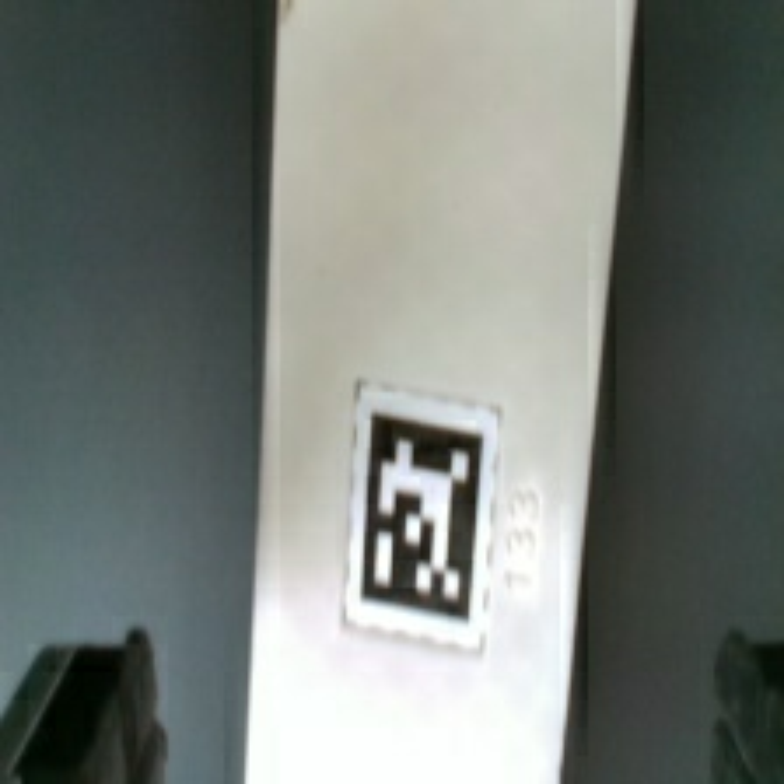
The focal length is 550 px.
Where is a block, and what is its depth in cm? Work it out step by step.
Location: (439, 351)
Opposite edges: (265, 384), (597, 398)
Apparent span = √((597 − 265)² + (398 − 384)²) = 332 px
Actual span ≈ 6.0 cm
Distance = focal length × actual span / apparent span = 550 × 6.0 / 332 = 9.9 cm
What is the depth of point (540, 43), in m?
0.093
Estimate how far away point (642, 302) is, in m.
0.127
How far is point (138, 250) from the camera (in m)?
0.128
